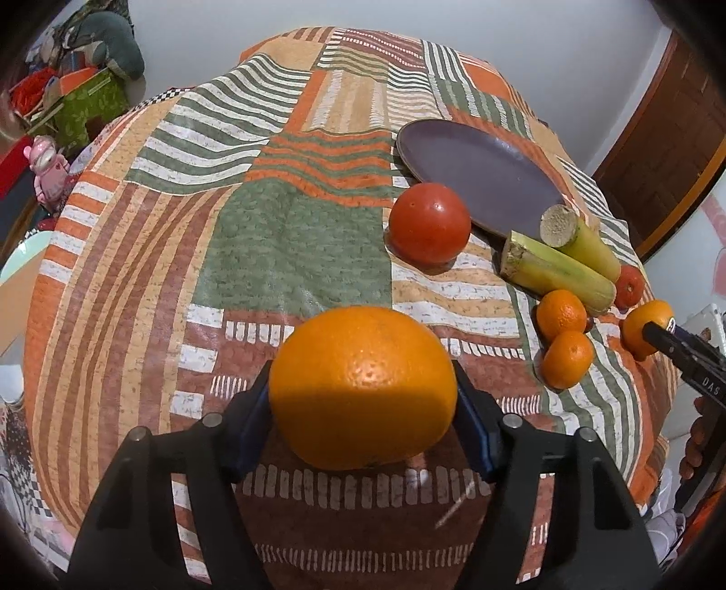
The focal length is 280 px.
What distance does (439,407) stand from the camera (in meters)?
0.080

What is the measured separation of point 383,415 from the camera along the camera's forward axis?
7.3cm

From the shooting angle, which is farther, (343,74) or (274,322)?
(343,74)

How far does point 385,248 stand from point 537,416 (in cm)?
13.3

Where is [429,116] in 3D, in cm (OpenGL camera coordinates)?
(8.5, 22.9, -30.5)

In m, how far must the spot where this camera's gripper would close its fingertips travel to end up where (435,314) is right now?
0.047

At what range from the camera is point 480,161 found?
264 mm

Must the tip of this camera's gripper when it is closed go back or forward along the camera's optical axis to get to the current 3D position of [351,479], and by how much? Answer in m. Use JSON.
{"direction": "back", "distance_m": 0.031}

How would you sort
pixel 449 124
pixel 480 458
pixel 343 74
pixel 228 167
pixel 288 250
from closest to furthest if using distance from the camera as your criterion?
pixel 480 458, pixel 288 250, pixel 228 167, pixel 449 124, pixel 343 74

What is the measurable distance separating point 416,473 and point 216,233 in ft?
0.533

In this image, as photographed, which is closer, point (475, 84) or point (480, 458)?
point (480, 458)

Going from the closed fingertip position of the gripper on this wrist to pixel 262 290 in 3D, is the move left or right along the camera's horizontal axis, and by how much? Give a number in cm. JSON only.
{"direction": "left", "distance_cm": 5.1}

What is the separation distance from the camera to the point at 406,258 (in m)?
0.167

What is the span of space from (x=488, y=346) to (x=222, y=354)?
0.454 ft

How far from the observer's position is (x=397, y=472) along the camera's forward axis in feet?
0.331

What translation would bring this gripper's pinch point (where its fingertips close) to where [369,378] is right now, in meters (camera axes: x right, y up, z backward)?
(0.002, 0.011, 0.056)

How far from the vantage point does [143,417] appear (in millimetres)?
94

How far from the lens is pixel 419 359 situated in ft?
0.268

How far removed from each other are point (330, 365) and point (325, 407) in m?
0.012

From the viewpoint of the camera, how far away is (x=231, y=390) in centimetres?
11.2

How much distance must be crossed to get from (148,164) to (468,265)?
27.2 cm

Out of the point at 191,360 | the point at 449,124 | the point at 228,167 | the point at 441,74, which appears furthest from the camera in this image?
the point at 441,74

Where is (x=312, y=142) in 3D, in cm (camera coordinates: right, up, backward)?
(-5.0, 14.6, -24.0)

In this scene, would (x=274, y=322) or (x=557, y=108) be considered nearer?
(x=274, y=322)

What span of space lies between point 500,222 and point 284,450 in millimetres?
227

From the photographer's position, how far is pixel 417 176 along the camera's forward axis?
0.205m

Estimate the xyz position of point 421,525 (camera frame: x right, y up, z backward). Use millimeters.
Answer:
(24, -97, -84)
